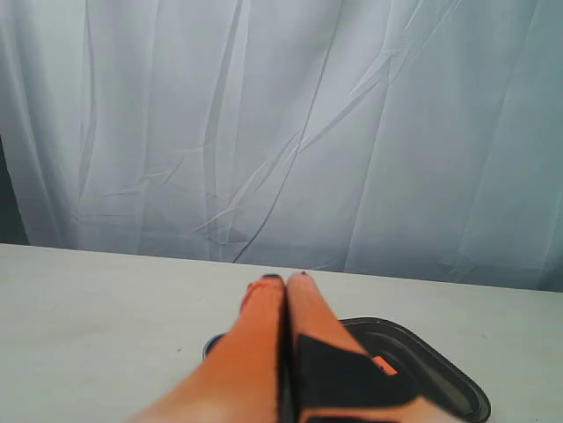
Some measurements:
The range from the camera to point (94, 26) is 682 mm.
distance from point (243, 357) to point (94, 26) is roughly 727 mm
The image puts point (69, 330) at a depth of 491 mm.
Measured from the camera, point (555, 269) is 989 mm away.
